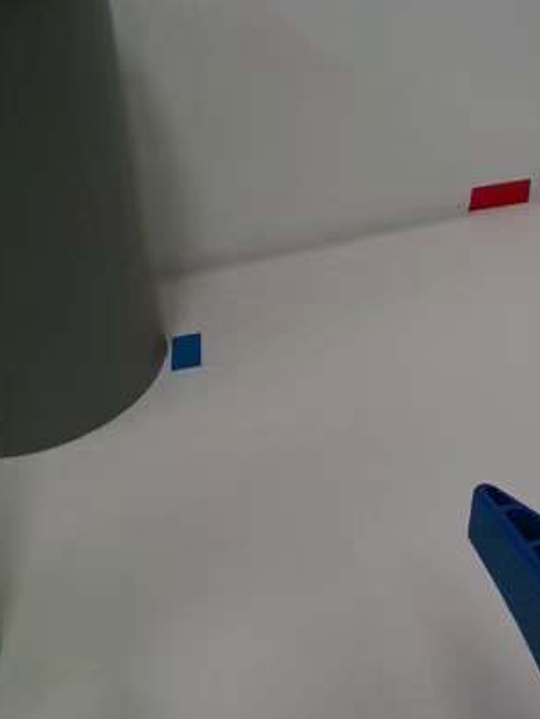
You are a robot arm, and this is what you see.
Estimate the camera's range to the spot at pixel (x=261, y=477).
About 346 mm.
Of the two, the spot at pixel (x=276, y=234) and the spot at pixel (x=148, y=431), which one is farther back?
The spot at pixel (x=276, y=234).
What distance separates the spot at pixel (x=8, y=163) from the spot at pixel (x=261, y=477)?
About 184 mm.
Estimate the distance from the camera to the spot at pixel (x=26, y=190).
About 303 mm.
